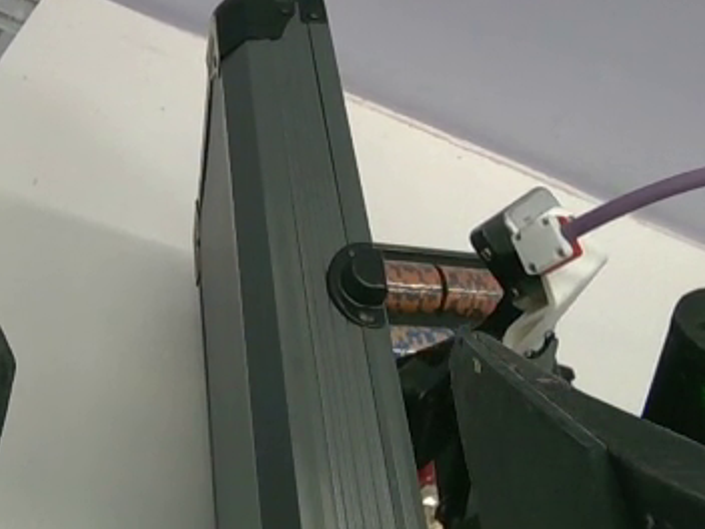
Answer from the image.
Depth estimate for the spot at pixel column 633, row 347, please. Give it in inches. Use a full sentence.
Relative to the camera, the spot at pixel column 633, row 347 sits at a depth of 26.9 in.
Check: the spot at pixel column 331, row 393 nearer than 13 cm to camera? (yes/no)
no
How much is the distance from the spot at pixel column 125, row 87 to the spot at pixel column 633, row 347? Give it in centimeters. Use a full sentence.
The distance separating the spot at pixel column 125, row 87 and the spot at pixel column 633, row 347 is roughly 47.3 cm.
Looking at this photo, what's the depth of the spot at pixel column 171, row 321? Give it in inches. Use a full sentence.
Measured from the camera, the spot at pixel column 171, row 321 is 20.5 in away.
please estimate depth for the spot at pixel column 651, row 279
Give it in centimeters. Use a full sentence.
The spot at pixel column 651, row 279 is at a depth of 74.3 cm.
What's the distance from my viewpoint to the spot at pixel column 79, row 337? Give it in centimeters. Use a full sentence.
The spot at pixel column 79, row 337 lies at roughly 48.8 cm from the camera.
